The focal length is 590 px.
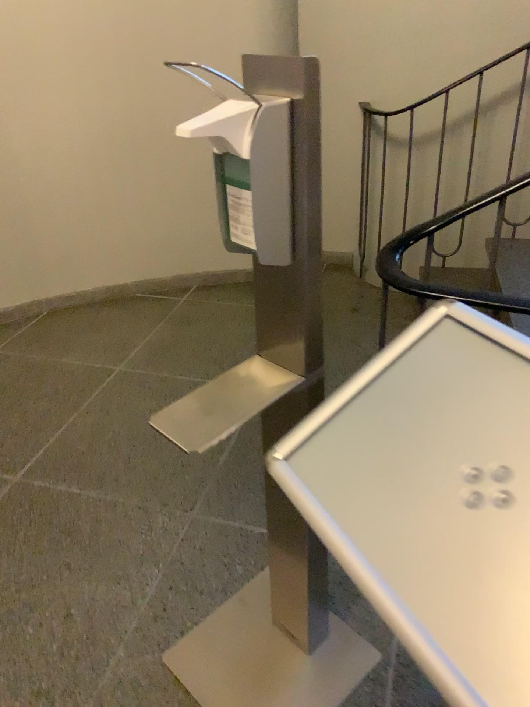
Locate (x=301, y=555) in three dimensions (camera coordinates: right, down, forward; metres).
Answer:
(0.09, 0.49, 1.37)

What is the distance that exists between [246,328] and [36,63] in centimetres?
155

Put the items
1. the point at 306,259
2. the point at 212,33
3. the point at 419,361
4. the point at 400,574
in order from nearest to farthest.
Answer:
the point at 400,574 < the point at 419,361 < the point at 306,259 < the point at 212,33

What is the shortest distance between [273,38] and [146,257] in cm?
130

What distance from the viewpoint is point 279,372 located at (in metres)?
1.07

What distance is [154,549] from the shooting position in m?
1.77

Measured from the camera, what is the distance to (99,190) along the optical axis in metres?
3.02

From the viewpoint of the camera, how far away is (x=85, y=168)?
295 cm

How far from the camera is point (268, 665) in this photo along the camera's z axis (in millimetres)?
1445

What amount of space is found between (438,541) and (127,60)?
9.20 ft

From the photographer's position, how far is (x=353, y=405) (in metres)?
0.72

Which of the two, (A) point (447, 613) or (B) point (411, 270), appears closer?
(A) point (447, 613)

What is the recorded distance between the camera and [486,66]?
284cm

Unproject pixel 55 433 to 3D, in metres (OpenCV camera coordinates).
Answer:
(-0.81, 0.34, 2.28)

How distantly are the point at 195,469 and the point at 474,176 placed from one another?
2158mm

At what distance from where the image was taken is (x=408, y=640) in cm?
53

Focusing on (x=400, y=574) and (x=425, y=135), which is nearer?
(x=400, y=574)

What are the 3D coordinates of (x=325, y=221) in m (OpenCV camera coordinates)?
(0.38, -0.76, 3.56)

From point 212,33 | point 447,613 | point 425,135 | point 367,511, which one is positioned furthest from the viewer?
point 425,135

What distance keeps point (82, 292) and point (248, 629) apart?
2.23m

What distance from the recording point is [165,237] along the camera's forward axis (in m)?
3.25

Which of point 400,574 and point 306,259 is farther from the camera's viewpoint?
point 306,259

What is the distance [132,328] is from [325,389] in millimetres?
1473
